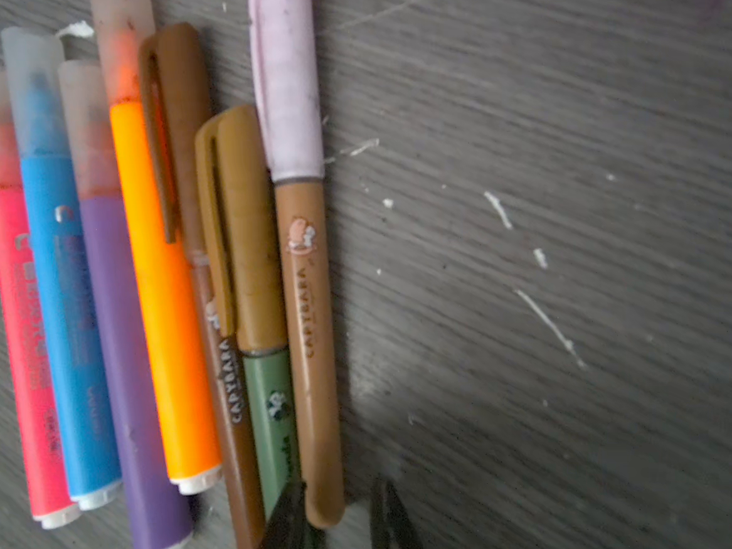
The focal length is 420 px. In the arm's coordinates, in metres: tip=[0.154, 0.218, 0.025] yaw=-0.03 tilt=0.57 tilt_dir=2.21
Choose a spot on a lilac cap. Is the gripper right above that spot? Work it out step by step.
Lilac cap: pixel (286, 49)
Where the gripper would land: (361, 466)
Offset right in the image ≈ -0.015 m
Offset up in the image ≈ 0.097 m
Image right, in the arm's axes = (cos(yaw), sin(yaw)) = (cos(-0.03), sin(-0.03)) = (1.000, -0.030)
Image up, in the arm's axes = (-sin(yaw), cos(yaw)) = (0.030, 1.000)
Move = offset right · image right + offset up · image up = -0.015 · (1.000, -0.030) + 0.097 · (0.030, 1.000) = (-0.012, 0.097) m
New position = tip + move = (0.154, 0.218) + (-0.012, 0.097) = (0.142, 0.315) m
Length of the move = √((-0.012)² + 0.097²) = 0.098 m
Lined up (within 0.02 m)? 0.098 ≥ 0.02, so no
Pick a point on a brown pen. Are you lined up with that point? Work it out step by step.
Brown pen: pixel (306, 304)
Where the gripper would land: (361, 466)
Offset right in the image ≈ -0.010 m
Offset up in the image ≈ 0.041 m
Image right, in the arm's axes = (cos(yaw), sin(yaw)) = (cos(-0.03), sin(-0.03)) = (1.000, -0.030)
Image up, in the arm's axes = (-sin(yaw), cos(yaw)) = (0.030, 1.000)
Move = offset right · image right + offset up · image up = -0.010 · (1.000, -0.030) + 0.041 · (0.030, 1.000) = (-0.009, 0.041) m
New position = tip + move = (0.154, 0.218) + (-0.009, 0.041) = (0.145, 0.259) m
Length of the move = √((-0.009)² + 0.041²) = 0.042 m
Lined up (within 0.02 m)? 0.042 ≥ 0.02, so no
